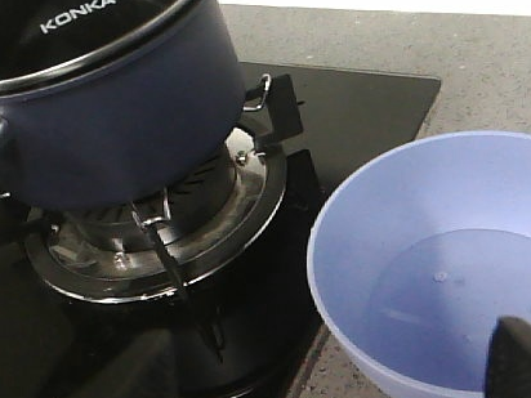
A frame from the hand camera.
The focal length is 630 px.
[request] Required end-effector translation to the pot at x=111, y=115 in centimetres?
[reply] 10.0 left, 0.4 up, 19.0 forward
[request] Is the light blue bowl at x=490, y=269 further left than the gripper is?
[reply] nope
[request] how much further does the gripper need to advance to be level with the light blue bowl at x=490, y=269
Measure in centimetres.
[reply] 20.0
